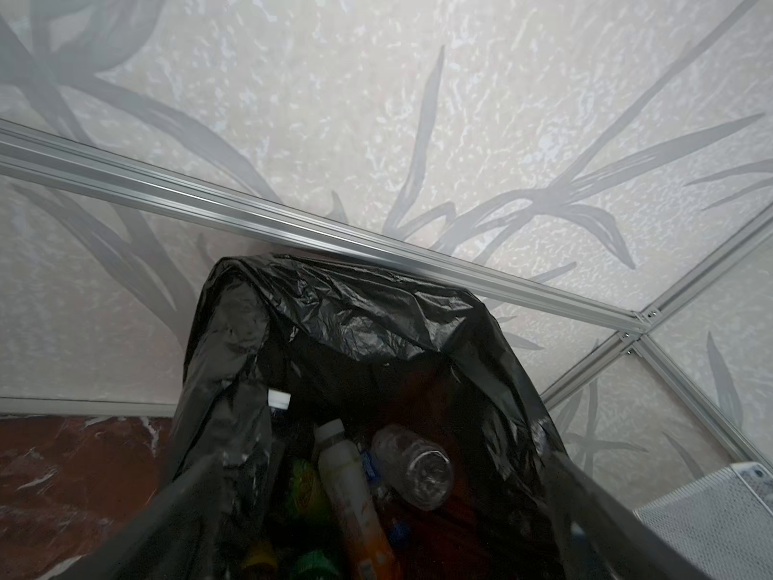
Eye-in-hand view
wrist camera vertical offset from the gripper axis to the slim pale bottle at (347, 482)
Measure in mm. Answer in JSON. Count up as positive. -> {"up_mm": -258}
How far do I need to slide sideways to line up with the slim pale bottle at (347, 482) in mm? Answer in JSON. Positive means right. -> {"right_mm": -37}
Would the gripper still be short of the slim pale bottle at (347, 482) after advancing 80 millimetres in the direction it points? Answer in JSON. -> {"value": true}
